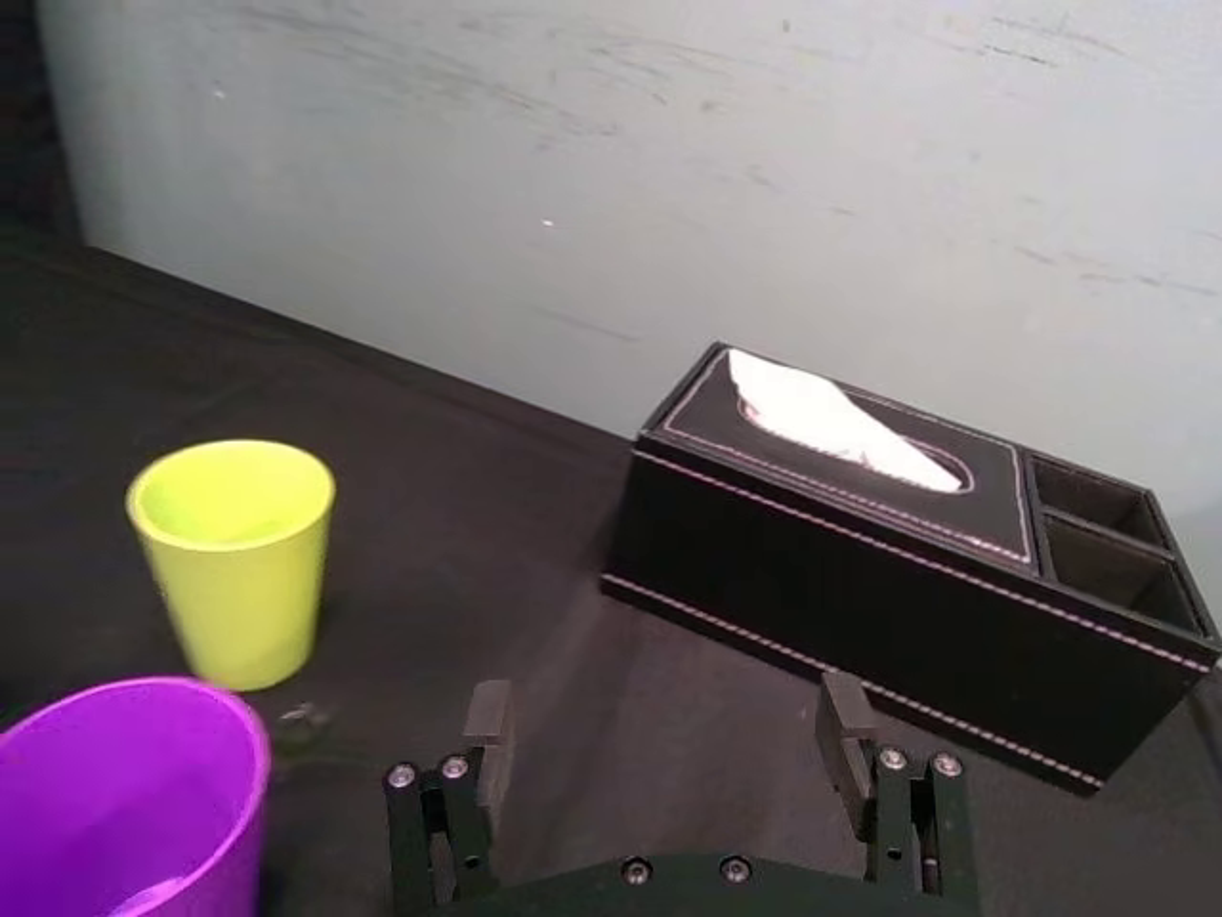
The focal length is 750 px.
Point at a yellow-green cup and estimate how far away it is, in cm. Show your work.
Position in the image: (231, 514)
Opposite edges: (209, 444), (299, 668)
Size in pixels = √((299 - 209)² + (668 - 444)²) = 241 px
Actual size ≈ 9.4 cm
Depth = focal length · actual size / size in pixels = 750 · 9.4 / 241 = 29.3 cm
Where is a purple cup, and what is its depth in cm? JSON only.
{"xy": [134, 782], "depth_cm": 20.7}
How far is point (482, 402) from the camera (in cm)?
50.5
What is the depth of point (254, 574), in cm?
24.9
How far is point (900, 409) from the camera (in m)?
0.393
